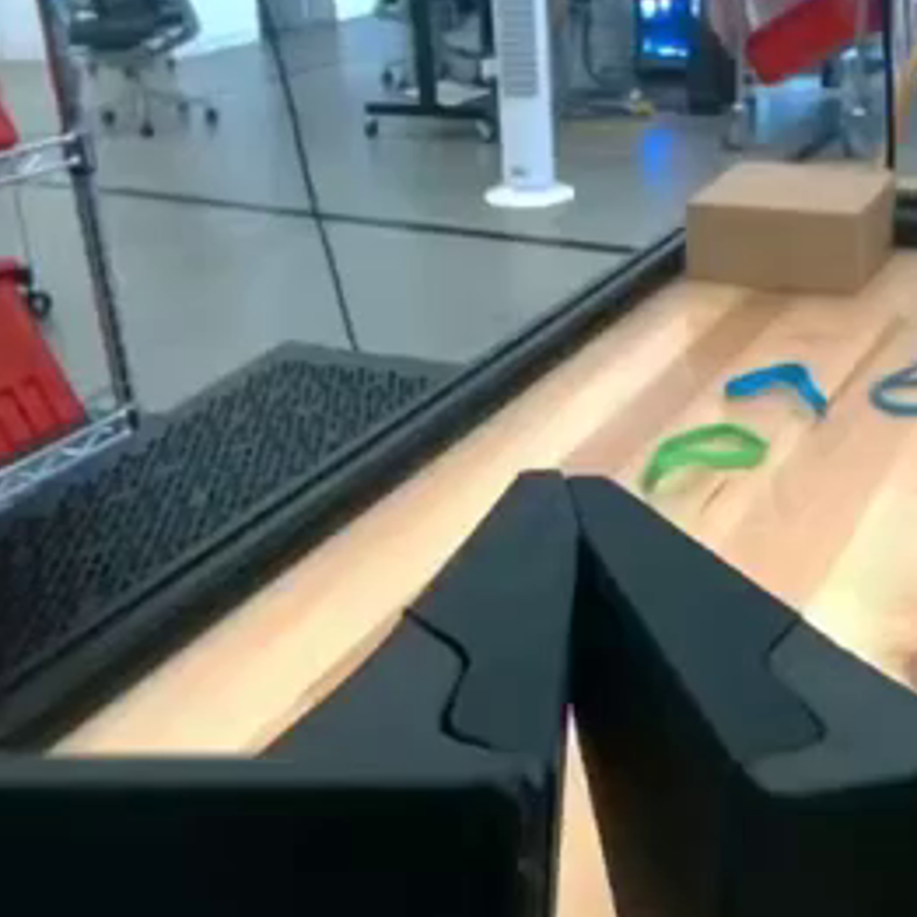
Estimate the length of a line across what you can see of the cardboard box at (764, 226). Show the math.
Actual size ≈ 12.2 cm
Edges: (687, 224), (890, 230)
Apparent size = √((890 - 687)² + (230 - 224)²) = 203 px
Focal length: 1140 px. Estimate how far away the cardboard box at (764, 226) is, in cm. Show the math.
Distance from the camera = focal length · actual size / apparent size = 1140 · 12.2 / 203 = 68.5 cm
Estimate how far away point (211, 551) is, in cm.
42.6
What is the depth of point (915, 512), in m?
0.443
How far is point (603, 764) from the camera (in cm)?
8.9
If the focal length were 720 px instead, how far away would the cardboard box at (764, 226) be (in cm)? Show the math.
Distance from the camera = focal length · actual size / apparent size = 720 · 12.2 / 203 = 43.3 cm
